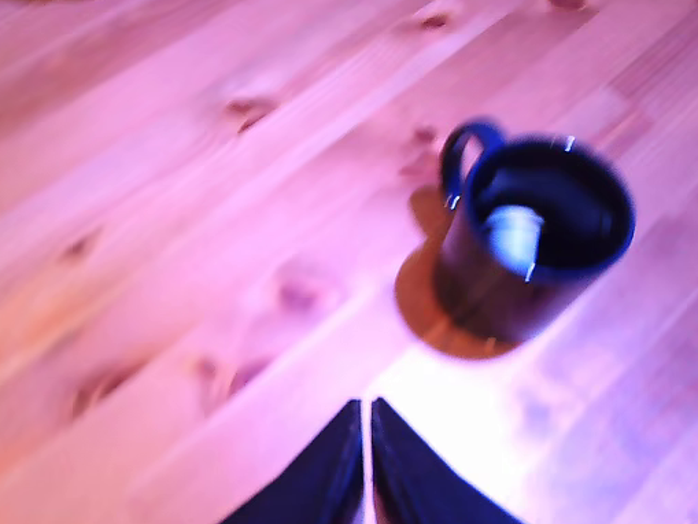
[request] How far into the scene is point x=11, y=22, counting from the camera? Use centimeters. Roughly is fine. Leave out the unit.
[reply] 45
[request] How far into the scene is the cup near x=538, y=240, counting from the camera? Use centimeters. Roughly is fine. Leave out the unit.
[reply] 37
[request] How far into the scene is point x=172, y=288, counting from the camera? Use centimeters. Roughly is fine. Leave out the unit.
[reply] 37
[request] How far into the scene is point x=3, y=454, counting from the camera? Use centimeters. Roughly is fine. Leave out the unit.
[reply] 32
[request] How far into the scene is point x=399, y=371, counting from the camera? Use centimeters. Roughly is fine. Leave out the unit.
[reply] 36
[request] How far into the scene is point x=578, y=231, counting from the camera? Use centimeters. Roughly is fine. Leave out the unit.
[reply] 35
